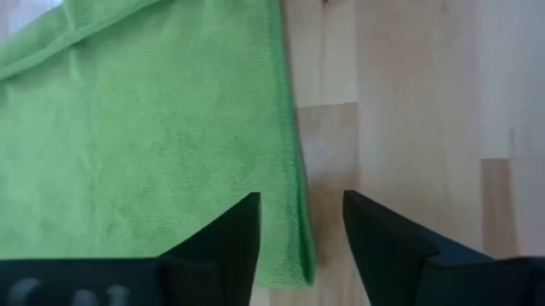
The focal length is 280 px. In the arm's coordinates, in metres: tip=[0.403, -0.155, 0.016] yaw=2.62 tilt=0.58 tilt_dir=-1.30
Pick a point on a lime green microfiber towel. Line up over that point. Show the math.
Lime green microfiber towel: pixel (148, 127)
Where the gripper would land: (317, 198)
Gap right in the image: about -0.107 m
Gap up in the image: about 0.041 m
Image right, in the arm's axes = (cos(yaw), sin(yaw)) = (cos(2.62), sin(2.62)) = (-0.867, 0.498)
Image up, in the arm's axes = (-sin(yaw), cos(yaw)) = (-0.498, -0.867)
Move = gap right * image right + gap up * image up = -0.107 * (-0.867, 0.498) + 0.041 * (-0.498, -0.867) = (0.072, -0.089) m
New position = tip + move = (0.403, -0.155) + (0.072, -0.089) = (0.475, -0.244) m
Distance to move = sqrt(0.072^2 + (-0.089)^2) = 0.114 m
Already lined up (within 0.02 m)? 0.114 >= 0.02, so no
